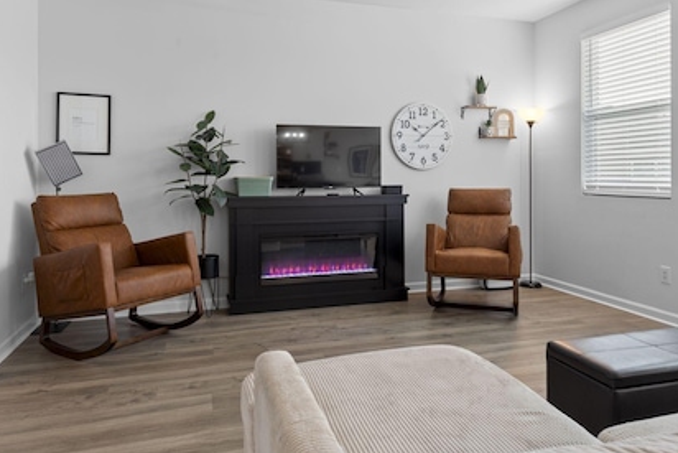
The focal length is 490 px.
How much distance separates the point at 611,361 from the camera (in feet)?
5.59

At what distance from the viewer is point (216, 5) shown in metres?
3.95

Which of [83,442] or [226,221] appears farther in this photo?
[226,221]

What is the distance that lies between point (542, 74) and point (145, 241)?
13.0ft

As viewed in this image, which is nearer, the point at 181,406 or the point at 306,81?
the point at 181,406

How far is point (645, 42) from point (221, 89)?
11.1 ft

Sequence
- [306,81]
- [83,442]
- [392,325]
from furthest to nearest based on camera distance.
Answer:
[306,81] → [392,325] → [83,442]

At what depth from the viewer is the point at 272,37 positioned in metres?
4.10

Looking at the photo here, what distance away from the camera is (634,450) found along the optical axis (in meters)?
0.48

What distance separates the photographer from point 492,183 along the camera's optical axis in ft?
15.6

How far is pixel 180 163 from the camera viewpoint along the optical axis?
3990 millimetres

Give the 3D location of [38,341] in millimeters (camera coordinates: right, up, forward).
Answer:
(-1925, -725, 3313)

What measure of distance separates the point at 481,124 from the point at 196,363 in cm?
334

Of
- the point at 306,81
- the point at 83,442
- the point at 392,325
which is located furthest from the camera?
the point at 306,81

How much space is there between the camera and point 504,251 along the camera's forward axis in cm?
411

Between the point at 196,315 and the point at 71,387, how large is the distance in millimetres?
886

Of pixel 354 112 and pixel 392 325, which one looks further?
pixel 354 112

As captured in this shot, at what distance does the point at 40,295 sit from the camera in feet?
9.70

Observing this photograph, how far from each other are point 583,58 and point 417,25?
153cm

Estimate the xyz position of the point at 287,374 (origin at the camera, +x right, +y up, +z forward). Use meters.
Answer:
(-0.12, -0.34, 1.19)

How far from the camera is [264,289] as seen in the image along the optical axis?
13.1 ft

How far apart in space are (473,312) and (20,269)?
3.22 metres

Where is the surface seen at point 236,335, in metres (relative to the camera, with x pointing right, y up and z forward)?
(-0.68, -0.71, 3.40)
